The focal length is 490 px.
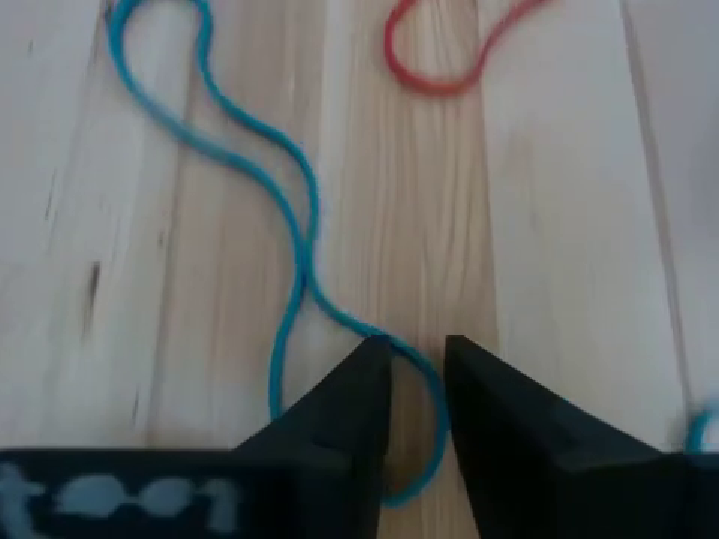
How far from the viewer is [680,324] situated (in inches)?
4.09

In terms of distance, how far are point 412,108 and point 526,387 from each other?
70 millimetres

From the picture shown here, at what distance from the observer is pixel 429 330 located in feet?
0.340

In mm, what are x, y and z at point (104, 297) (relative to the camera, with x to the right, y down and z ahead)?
(-53, 6, 103)

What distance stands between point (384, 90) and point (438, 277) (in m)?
0.047

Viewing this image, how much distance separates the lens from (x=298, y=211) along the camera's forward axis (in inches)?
4.25

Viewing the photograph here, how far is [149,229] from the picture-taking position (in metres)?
0.106

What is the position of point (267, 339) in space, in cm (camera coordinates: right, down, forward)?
(-1.9, 1.4, 10.1)

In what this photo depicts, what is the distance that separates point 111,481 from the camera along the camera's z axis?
0.114 ft

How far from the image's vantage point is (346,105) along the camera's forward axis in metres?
0.114

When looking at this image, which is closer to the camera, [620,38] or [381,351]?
[381,351]

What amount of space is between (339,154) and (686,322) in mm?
86

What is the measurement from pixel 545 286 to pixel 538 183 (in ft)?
0.080

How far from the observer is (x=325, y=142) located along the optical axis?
0.112 m

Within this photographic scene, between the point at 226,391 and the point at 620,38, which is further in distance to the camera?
the point at 620,38

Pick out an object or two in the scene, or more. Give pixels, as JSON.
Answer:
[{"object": "long teal rubber band", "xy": [291, 195]}]

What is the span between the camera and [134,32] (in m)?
0.115
